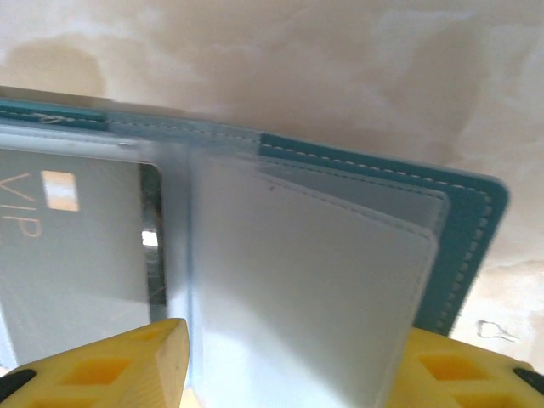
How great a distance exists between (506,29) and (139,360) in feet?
0.36

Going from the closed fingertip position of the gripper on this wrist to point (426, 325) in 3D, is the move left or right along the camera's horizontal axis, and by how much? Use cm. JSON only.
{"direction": "right", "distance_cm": 4.0}

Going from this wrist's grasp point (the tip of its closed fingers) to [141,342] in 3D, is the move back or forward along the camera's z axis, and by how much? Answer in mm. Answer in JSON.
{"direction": "back", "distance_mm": 18}

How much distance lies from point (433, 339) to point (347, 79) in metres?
0.07

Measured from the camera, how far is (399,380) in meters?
0.07

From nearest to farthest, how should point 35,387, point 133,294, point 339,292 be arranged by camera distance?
point 35,387
point 339,292
point 133,294

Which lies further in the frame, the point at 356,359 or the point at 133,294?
the point at 133,294

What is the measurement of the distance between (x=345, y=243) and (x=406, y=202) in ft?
0.06

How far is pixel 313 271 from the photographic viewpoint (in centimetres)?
8.2

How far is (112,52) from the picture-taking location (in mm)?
84

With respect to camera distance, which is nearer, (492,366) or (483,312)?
(492,366)

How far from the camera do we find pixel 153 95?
0.09 m

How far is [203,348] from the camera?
0.11 metres

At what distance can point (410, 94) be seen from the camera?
0.281 ft

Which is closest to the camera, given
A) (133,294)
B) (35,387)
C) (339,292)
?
(35,387)

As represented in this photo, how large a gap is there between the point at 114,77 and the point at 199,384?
107 millimetres

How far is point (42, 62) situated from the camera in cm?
8.6

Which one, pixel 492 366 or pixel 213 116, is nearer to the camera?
pixel 492 366

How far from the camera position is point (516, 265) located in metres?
0.11

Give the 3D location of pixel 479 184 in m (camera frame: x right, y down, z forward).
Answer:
(0.049, -0.006, 0.078)

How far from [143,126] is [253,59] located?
34mm

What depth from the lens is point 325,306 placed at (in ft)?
0.27

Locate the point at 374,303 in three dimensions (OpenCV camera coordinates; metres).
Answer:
(0.023, 0.022, 0.076)

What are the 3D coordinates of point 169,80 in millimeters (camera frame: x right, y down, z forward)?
(-27, -33, 86)

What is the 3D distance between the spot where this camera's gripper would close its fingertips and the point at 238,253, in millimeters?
25

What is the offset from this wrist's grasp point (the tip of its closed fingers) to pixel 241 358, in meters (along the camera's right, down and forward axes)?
(-0.010, 0.012, 0.011)
